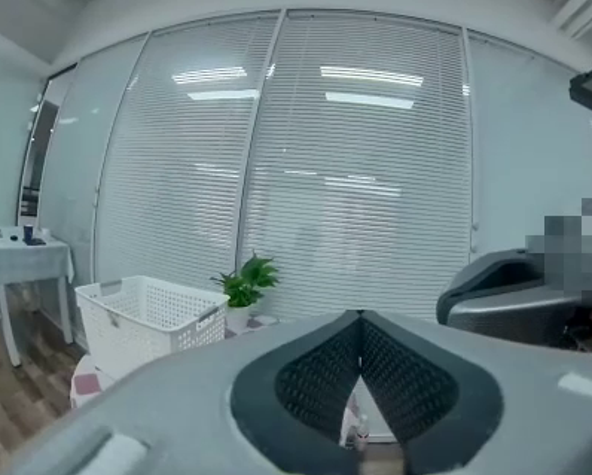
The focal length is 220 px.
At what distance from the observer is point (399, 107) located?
2.935 ft

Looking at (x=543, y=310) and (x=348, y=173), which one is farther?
(x=348, y=173)

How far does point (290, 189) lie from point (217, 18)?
1.34 metres

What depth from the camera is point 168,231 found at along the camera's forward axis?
1212mm

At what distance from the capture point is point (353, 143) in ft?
3.15

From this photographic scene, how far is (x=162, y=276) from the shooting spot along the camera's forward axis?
1.24 meters

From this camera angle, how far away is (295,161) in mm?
1029

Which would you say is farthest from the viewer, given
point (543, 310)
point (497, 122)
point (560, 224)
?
point (497, 122)

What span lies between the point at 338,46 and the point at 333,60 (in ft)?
0.34

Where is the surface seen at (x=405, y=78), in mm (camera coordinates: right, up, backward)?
(518, 819, -876)

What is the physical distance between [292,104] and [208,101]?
494 mm

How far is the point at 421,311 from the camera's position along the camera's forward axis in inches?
35.96

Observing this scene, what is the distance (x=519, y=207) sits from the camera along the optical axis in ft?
2.49

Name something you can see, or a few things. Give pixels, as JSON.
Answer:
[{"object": "basket", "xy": [148, 320]}]

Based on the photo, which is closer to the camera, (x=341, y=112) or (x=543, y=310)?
(x=543, y=310)

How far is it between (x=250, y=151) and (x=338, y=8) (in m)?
1.01

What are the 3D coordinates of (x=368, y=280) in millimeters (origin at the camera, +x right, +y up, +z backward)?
(312, -200, -969)

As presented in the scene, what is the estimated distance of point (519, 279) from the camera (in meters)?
0.12
